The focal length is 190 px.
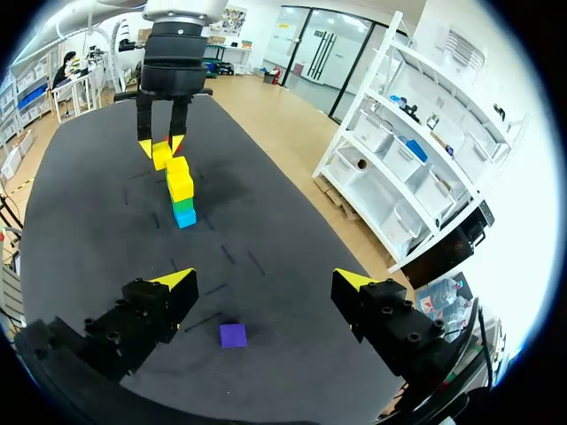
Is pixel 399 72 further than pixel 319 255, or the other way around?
pixel 399 72

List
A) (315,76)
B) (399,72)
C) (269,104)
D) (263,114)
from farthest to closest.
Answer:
(315,76) → (269,104) → (263,114) → (399,72)

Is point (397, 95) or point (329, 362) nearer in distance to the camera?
point (329, 362)

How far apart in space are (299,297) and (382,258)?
4.699 ft

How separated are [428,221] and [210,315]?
4.523ft

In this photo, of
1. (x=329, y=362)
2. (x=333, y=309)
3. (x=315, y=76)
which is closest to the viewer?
(x=329, y=362)

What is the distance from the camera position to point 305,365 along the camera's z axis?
196 millimetres

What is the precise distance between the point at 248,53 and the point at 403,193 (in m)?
3.826

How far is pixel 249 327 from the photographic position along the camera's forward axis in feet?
0.717

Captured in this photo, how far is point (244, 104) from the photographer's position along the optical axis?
2.337 m

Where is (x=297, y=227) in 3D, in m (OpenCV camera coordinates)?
(0.049, 0.041, 0.354)

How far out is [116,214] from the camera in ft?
0.815

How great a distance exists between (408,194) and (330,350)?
3.998ft

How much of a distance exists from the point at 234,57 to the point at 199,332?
4.257 metres

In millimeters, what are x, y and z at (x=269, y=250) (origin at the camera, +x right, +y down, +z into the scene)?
(-3, 73, 308)

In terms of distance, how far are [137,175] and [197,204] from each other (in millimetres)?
155

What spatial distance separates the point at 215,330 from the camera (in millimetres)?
202

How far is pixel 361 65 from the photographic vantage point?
207.0 cm

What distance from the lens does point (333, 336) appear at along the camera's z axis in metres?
0.236

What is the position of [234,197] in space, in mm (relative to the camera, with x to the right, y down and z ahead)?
(-72, -18, 356)

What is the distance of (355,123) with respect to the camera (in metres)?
1.394

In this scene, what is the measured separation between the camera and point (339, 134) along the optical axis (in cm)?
135.3

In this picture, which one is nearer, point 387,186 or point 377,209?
point 377,209
